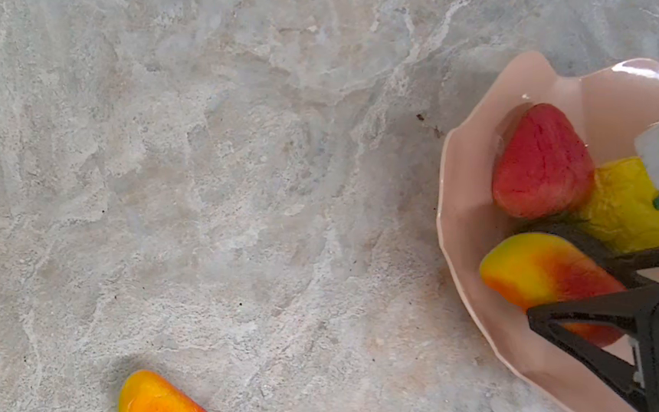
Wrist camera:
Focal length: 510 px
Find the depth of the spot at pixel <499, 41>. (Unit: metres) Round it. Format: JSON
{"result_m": 0.53}
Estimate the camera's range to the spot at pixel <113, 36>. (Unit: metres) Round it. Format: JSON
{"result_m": 0.40}
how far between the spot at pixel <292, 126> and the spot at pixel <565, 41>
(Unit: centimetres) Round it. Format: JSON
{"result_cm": 26}
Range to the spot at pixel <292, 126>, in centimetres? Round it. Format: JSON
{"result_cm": 43}
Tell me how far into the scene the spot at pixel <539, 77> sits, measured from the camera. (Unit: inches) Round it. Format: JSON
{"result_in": 19}
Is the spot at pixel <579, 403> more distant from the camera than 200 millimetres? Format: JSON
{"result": true}
